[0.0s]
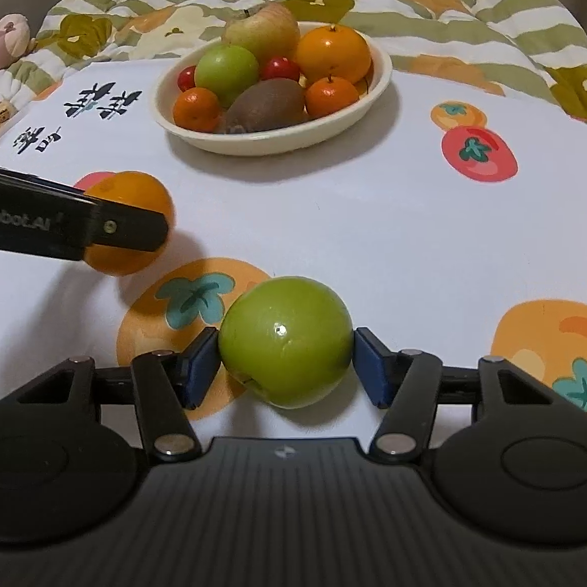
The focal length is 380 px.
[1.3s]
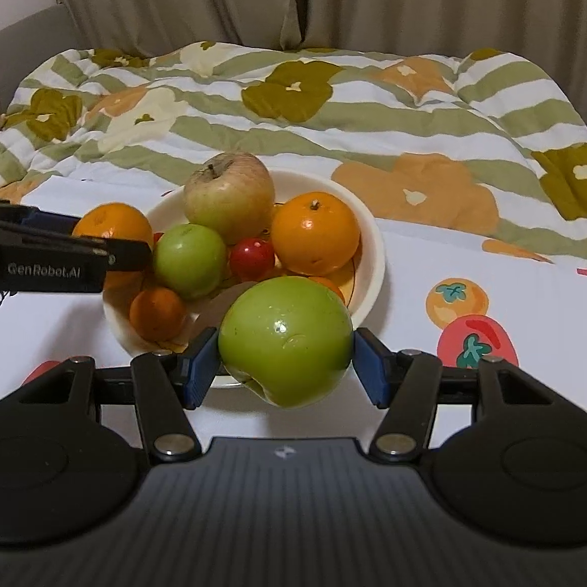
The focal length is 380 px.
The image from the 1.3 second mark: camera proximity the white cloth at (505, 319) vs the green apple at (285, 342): The green apple
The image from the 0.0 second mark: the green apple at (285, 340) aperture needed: 46 mm
